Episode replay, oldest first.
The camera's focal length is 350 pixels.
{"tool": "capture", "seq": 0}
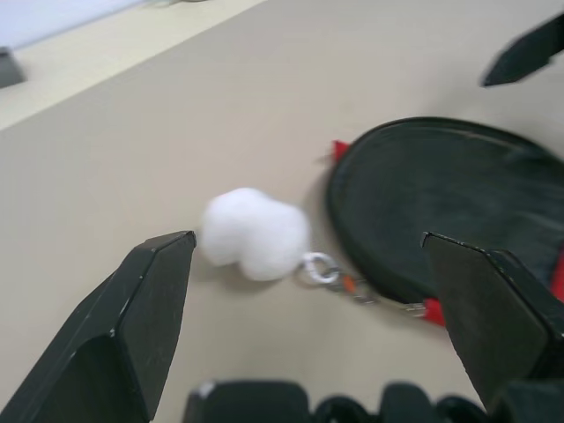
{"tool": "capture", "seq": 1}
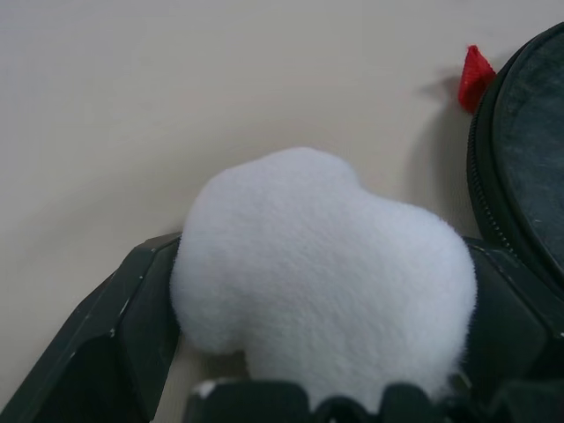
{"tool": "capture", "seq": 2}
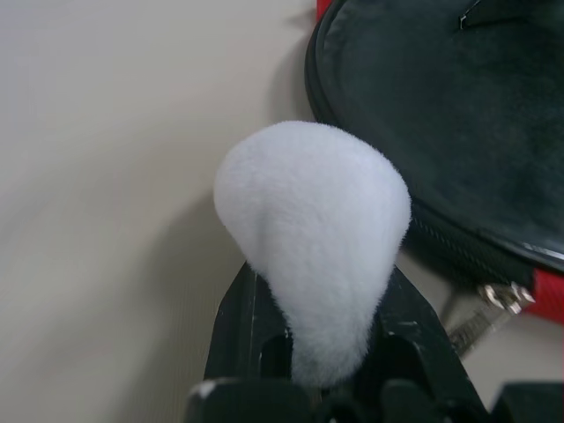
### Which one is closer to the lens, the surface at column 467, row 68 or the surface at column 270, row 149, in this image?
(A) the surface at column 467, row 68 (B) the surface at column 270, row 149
(B)

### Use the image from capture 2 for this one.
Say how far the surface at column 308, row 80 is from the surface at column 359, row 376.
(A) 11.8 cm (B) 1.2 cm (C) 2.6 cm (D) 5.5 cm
(A)

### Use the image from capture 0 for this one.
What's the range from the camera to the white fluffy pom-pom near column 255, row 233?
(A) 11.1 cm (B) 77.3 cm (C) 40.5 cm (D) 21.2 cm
(D)

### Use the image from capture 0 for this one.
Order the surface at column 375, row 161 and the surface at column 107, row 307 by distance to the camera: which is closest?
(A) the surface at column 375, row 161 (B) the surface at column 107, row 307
(B)

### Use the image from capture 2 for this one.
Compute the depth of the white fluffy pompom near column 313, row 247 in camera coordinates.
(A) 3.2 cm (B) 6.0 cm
(B)

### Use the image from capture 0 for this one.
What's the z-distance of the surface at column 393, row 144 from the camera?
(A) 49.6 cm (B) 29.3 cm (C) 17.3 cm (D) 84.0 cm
(B)

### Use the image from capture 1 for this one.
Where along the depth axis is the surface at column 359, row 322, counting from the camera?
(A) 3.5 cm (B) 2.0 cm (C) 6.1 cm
(C)

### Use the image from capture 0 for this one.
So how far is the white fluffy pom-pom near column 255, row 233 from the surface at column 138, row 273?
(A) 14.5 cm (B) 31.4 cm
(A)

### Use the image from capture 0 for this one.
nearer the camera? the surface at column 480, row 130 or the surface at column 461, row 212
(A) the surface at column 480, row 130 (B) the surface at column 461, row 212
(B)

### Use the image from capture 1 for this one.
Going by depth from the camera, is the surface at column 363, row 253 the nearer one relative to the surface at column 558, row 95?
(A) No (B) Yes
(B)

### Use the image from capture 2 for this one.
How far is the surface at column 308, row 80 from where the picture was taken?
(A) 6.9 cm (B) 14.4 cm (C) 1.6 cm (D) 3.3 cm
(B)

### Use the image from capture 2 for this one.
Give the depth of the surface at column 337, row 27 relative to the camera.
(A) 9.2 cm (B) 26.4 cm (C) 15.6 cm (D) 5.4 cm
(C)

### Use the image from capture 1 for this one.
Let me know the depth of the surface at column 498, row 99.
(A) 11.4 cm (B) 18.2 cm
(A)

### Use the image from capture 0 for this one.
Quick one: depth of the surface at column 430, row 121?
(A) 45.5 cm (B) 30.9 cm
(B)

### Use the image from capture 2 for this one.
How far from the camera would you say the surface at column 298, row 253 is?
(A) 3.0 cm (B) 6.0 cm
(B)

